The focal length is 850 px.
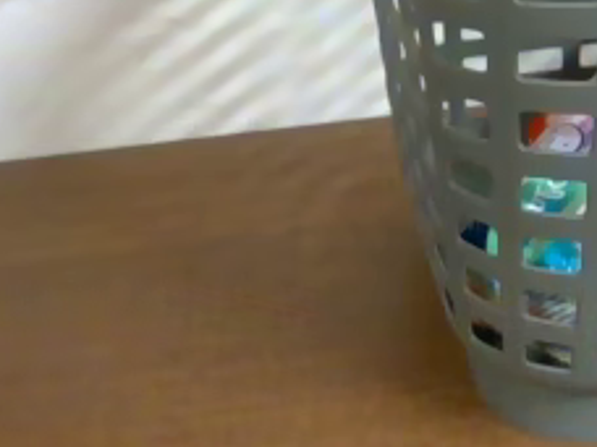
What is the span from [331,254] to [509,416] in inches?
6.22

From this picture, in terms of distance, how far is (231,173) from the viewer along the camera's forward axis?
57.0cm

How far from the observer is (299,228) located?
1.635ft

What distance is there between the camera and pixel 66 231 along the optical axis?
1.718 ft

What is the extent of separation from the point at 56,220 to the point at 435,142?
322mm

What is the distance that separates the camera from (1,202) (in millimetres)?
569

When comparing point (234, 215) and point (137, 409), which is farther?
point (234, 215)

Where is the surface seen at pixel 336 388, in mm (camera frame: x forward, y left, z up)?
(374, -17, -73)

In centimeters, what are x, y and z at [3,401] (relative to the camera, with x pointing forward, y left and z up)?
(38.9, 13.5, -8.2)

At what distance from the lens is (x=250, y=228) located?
0.50 m

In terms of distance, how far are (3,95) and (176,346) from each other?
0.29 m

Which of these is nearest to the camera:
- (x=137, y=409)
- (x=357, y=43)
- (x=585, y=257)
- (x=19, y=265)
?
(x=585, y=257)

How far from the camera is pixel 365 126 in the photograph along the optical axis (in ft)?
2.03

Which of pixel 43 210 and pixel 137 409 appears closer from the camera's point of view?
pixel 137 409

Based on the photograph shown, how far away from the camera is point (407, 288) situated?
0.43 meters

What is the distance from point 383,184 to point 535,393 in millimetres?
235

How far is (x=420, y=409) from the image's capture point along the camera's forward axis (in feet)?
1.17

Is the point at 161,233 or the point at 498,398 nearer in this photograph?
the point at 498,398

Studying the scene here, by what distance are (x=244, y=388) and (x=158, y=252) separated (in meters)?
0.14

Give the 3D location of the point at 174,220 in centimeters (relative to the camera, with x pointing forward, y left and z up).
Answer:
(52.3, 7.6, 0.1)

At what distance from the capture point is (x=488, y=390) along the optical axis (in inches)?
13.62

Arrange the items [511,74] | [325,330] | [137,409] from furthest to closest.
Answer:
1. [325,330]
2. [137,409]
3. [511,74]

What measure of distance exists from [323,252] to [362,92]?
18.8 cm
